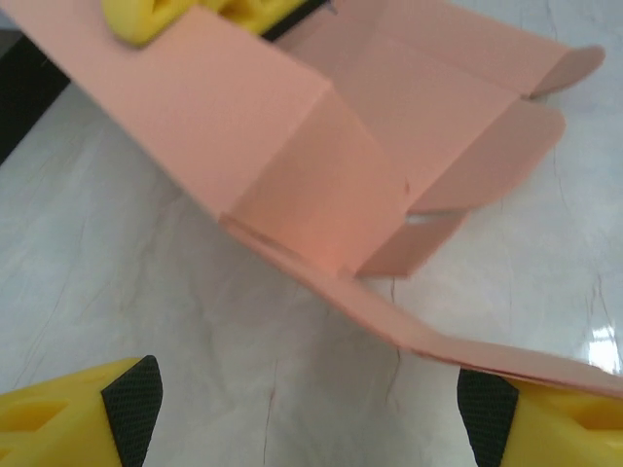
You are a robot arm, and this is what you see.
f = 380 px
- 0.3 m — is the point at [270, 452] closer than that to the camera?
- yes
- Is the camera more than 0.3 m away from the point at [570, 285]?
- no
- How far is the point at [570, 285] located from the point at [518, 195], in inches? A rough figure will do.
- 2 in
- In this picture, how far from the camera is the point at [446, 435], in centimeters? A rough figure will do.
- 14 cm
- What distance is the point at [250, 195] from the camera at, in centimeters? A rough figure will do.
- 8 cm
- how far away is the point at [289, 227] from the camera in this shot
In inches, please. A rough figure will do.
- 4 in
